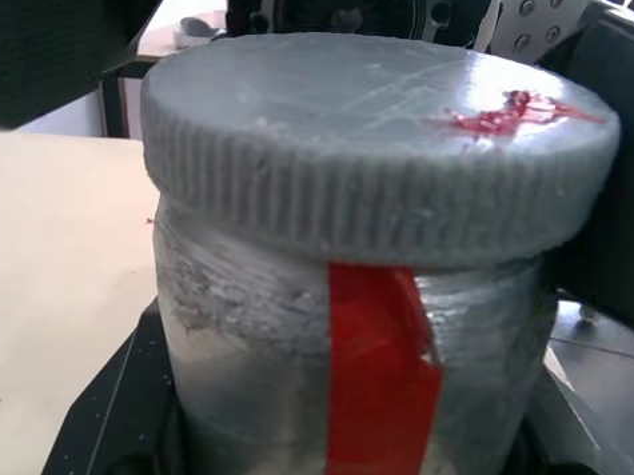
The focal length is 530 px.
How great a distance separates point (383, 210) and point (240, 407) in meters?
0.026

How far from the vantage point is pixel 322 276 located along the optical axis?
0.175ft

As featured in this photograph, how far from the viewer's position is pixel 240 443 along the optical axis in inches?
2.25

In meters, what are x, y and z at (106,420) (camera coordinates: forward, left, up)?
(0.059, 0.025, -0.021)

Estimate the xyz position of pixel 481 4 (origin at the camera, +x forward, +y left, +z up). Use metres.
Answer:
(0.098, -0.029, 0.042)

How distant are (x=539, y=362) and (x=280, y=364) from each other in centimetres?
3.1

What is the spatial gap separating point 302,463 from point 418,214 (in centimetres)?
2.9

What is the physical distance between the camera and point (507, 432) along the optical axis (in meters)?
0.061

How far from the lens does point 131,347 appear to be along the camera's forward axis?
0.070 metres

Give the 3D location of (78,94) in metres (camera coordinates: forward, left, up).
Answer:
(0.083, 0.038, 0.023)

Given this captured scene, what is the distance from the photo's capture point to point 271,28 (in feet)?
0.359

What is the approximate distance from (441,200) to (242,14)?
0.075 m

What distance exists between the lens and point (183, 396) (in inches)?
2.40

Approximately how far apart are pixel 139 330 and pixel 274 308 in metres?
0.029

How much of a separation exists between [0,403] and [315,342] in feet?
0.950

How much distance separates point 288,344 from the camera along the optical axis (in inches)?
2.11

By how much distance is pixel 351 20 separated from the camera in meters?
0.105

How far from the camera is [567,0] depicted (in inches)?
7.52
